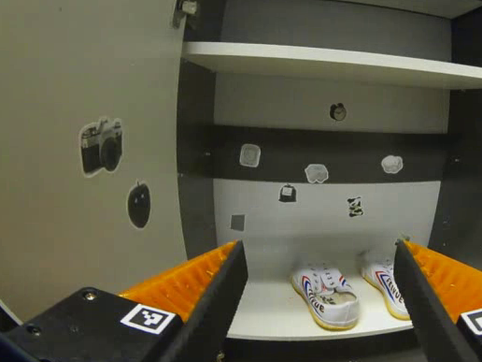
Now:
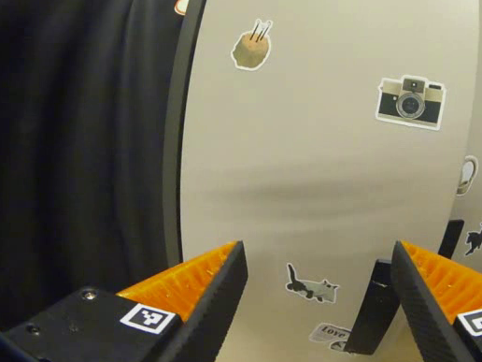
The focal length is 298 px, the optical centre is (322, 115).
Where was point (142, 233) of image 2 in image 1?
hidden
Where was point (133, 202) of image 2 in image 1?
hidden
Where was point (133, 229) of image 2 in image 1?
hidden
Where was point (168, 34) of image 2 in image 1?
hidden
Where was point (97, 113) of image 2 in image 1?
hidden
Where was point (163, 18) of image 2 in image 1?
hidden
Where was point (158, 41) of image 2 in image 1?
hidden
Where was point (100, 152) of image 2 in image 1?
hidden
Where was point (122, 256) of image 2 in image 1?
hidden
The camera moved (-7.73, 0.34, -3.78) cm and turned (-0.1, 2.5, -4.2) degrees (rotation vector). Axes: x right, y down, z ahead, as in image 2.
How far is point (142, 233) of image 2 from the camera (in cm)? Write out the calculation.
In image 1: hidden, so can't triangulate
Estimated depth ~ 45.7 cm
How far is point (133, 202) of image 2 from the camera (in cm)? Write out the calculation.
In image 1: hidden, so can't triangulate
Estimated depth ~ 45.7 cm
